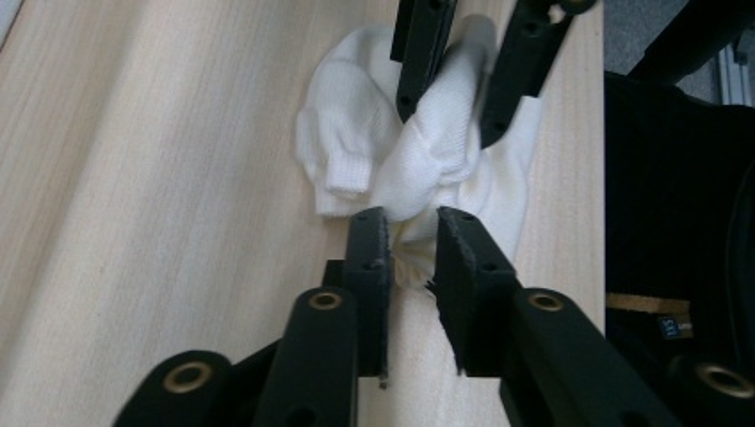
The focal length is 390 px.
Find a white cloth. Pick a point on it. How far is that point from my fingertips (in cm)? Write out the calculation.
Where the fingertips would meet: at (410, 239), depth ≈ 11.4 cm
White cloth: at (410, 168), depth ≈ 9.0 cm
Ahead = object depth − fingertip depth = 9.0 − 11.4 = -2.4 cm
Right of the fingertips ≈ -0.2 cm
Down from the fingertips ≈ -1.8 cm
Straight-line distance = √(ahead² + right² + down²) = √((-2.4)² + (-0.2)² + (-1.8)²) = 3.0 cm
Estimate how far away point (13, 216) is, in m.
0.120
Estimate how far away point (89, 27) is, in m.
0.138
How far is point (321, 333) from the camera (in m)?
0.061
